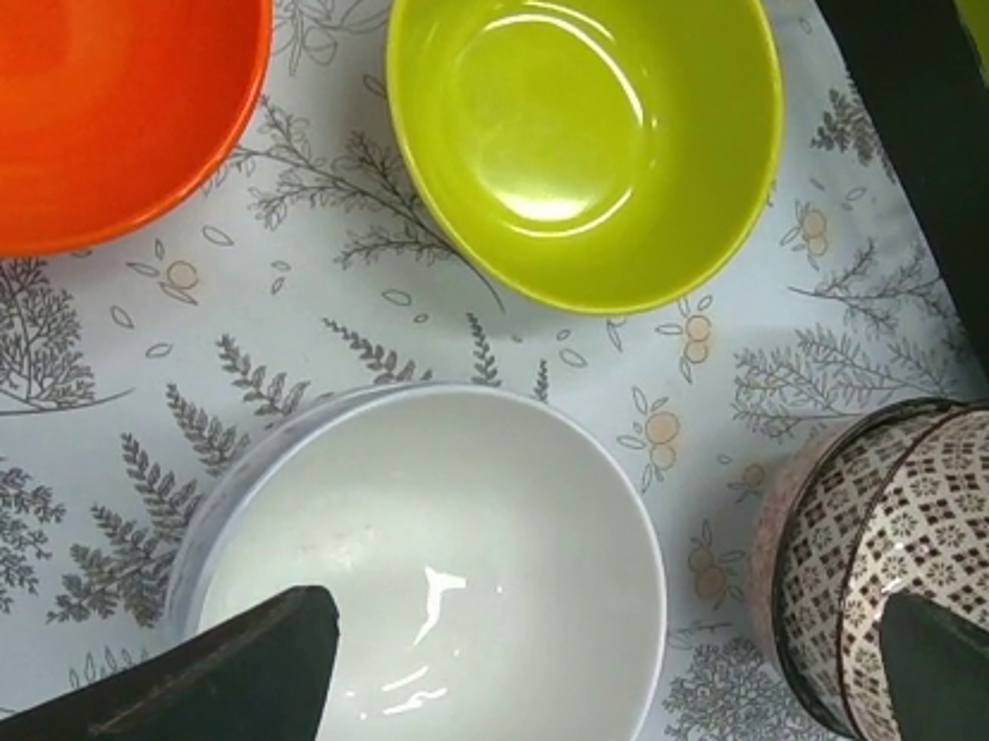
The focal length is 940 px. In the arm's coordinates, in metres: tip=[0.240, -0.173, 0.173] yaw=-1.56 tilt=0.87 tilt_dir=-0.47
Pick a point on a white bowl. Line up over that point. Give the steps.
White bowl: pixel (476, 536)
Going straight down, the gripper lands at: (405, 514)
Error right in the picture ≈ 0.019 m
Error up in the picture ≈ -0.007 m
Picture right, in the arm's axes = (cos(yaw), sin(yaw)) = (cos(-1.56), sin(-1.56)) = (0.011, -1.000)
Picture up, in the arm's axes = (-sin(yaw), cos(yaw)) = (1.000, 0.011)
Move = error right × picture right + error up × picture up = 0.019 × (0.011, -1.000) + (-0.007) × (1.000, 0.011) = (-0.007, -0.019) m
Goal = tip + move = (0.240, -0.173) + (-0.007, -0.019) = (0.233, -0.192) m
Distance to move = √((-0.007)² + (-0.019)²) = 0.02025 m
Lined up to begin with (within 0.02 m)? 0.02025 ≥ 0.02, so no
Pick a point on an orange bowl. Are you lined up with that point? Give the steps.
Orange bowl: pixel (68, 65)
Going straight down, the gripper lands at: (405, 514)
Error right in the picture ≈ -0.073 m
Error up in the picture ≈ 0.108 m
Picture right, in the arm's axes = (cos(yaw), sin(yaw)) = (cos(-1.56), sin(-1.56)) = (0.011, -1.000)
Picture up, in the arm's axes = (-sin(yaw), cos(yaw)) = (1.000, 0.011)
Move = error right × picture right + error up × picture up = -0.073 × (0.011, -1.000) + 0.108 × (1.000, 0.011) = (0.107, 0.074) m
Goal = tip + move = (0.240, -0.173) + (0.107, 0.074) = (0.347, -0.099) m
Distance to move = √(0.107² + 0.074²) = 0.130 m
Lined up (within 0.02 m)? 0.130 ≥ 0.02, so no
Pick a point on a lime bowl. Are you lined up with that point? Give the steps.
Lime bowl: pixel (588, 72)
Going straight down, the gripper lands at: (405, 514)
Error right in the picture ≈ 0.064 m
Error up in the picture ≈ 0.127 m
Picture right, in the arm's axes = (cos(yaw), sin(yaw)) = (cos(-1.56), sin(-1.56)) = (0.011, -1.000)
Picture up, in the arm's axes = (-sin(yaw), cos(yaw)) = (1.000, 0.011)
Move = error right × picture right + error up × picture up = 0.064 × (0.011, -1.000) + 0.127 × (1.000, 0.011) = (0.128, -0.063) m
Goal = tip + move = (0.240, -0.173) + (0.128, -0.063) = (0.368, -0.236) m
Distance to move = √(0.128² + (-0.063)²) = 0.143 m
Lined up (within 0.02 m)? 0.143 ≥ 0.02, so no
